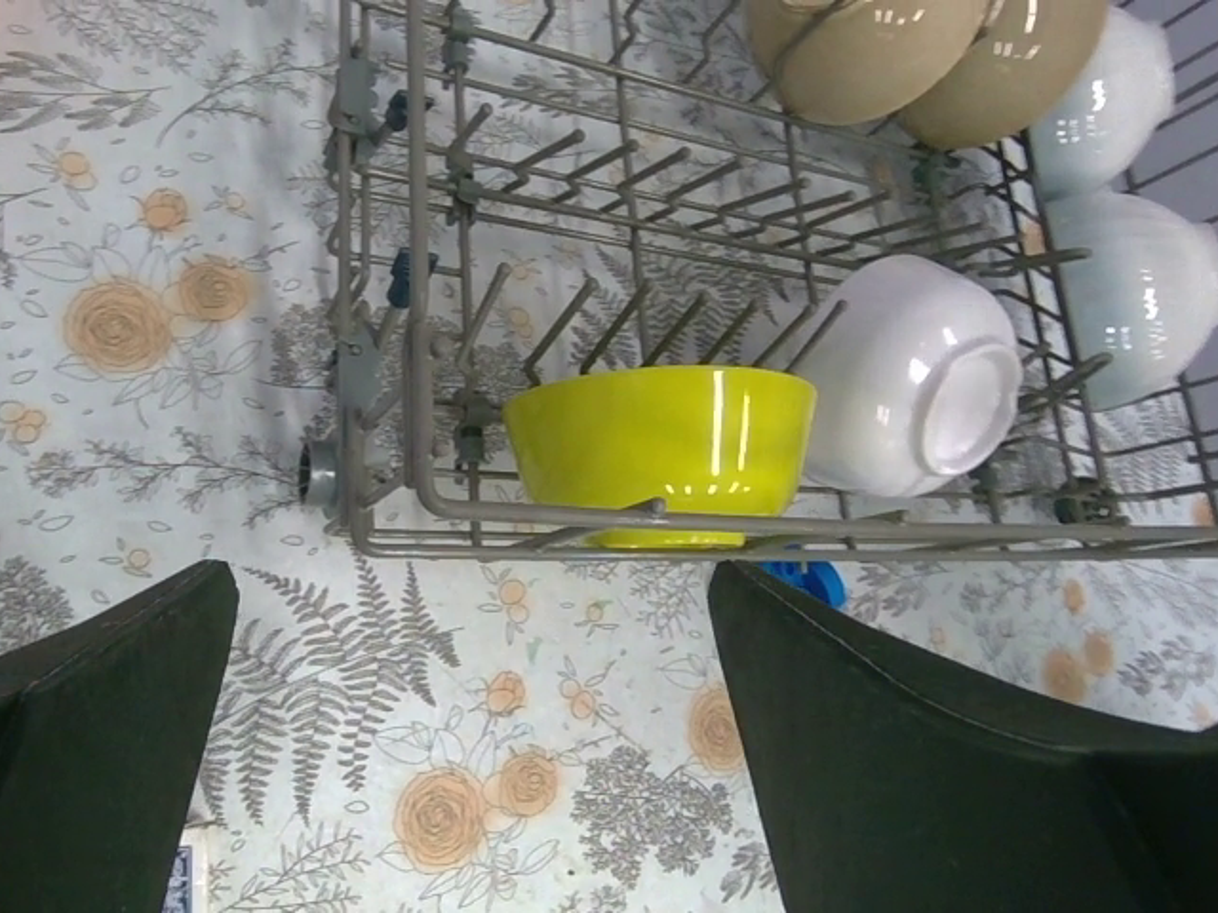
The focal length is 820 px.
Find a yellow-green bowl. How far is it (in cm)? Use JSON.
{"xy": [659, 438], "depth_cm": 25.3}
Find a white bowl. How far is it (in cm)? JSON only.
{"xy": [914, 371], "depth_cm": 32.3}
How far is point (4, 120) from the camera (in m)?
0.324
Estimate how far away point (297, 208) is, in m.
0.365
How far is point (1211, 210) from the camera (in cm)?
62.3
